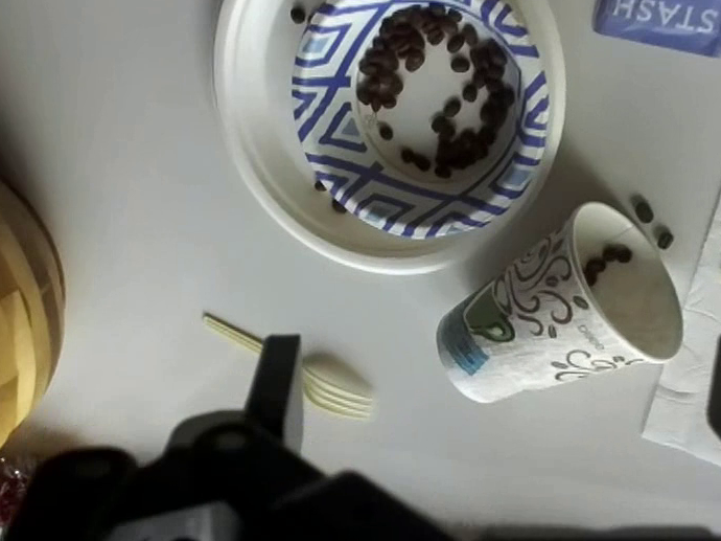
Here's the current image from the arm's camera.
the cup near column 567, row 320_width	2.9 in
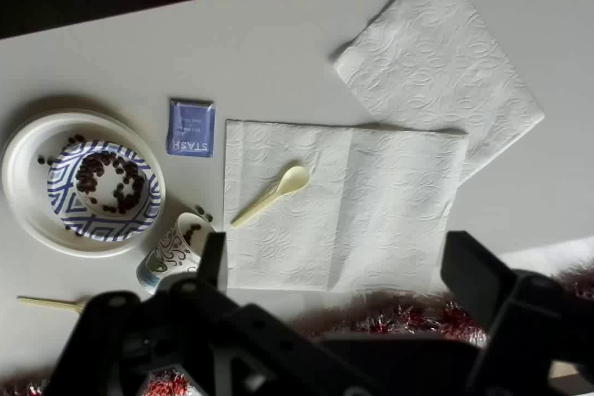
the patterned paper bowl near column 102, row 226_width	6.0 in
